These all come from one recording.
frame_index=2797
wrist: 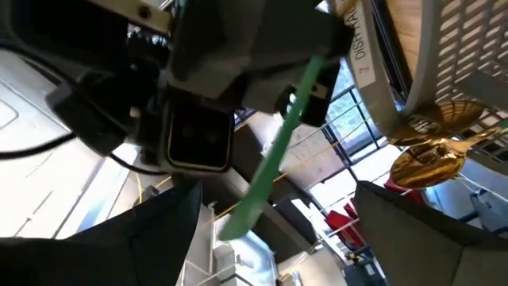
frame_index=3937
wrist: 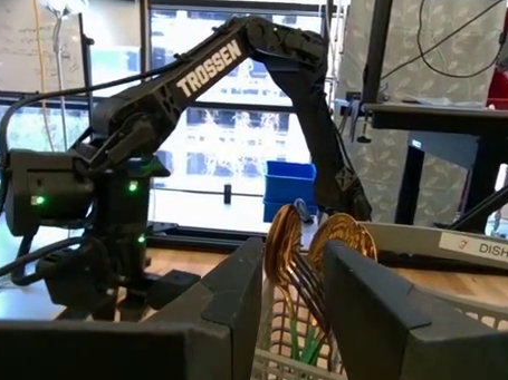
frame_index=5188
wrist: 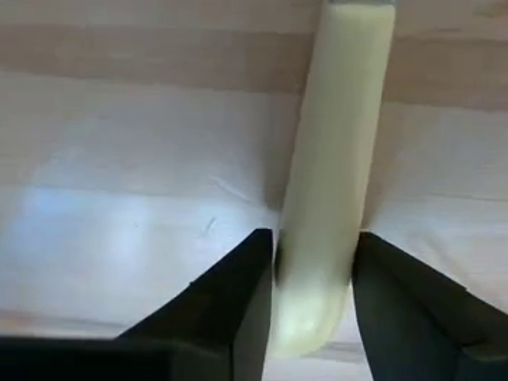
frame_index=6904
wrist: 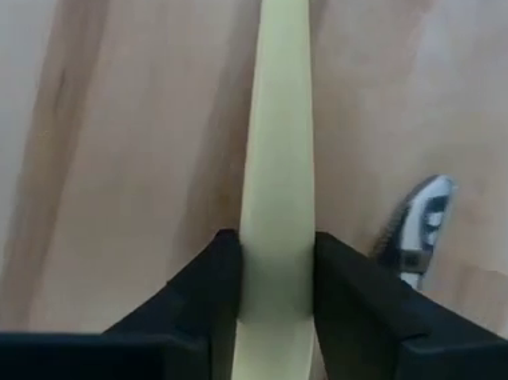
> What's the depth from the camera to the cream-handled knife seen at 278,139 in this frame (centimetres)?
about 10.0 cm
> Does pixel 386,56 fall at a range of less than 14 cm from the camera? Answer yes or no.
yes
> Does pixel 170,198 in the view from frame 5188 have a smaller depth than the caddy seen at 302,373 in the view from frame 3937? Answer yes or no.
yes
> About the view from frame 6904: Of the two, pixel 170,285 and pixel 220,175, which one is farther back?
pixel 220,175
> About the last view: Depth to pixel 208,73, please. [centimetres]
about 10.5 cm
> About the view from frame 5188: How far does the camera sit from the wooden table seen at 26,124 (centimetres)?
about 10.4 cm
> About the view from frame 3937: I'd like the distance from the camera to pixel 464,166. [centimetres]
about 108.1 cm
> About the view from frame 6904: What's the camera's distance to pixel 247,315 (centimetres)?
about 9.5 cm
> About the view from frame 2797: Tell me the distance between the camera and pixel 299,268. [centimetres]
about 420.1 cm
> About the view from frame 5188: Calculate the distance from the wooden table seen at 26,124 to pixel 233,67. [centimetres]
about 5.2 cm
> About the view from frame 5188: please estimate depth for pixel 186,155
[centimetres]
about 10.4 cm
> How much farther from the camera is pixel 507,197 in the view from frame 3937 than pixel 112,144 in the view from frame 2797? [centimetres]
41.3 cm
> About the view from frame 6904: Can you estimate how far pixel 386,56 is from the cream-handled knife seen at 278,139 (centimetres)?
about 3.3 cm
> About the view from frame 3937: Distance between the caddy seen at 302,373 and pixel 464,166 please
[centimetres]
about 106.1 cm
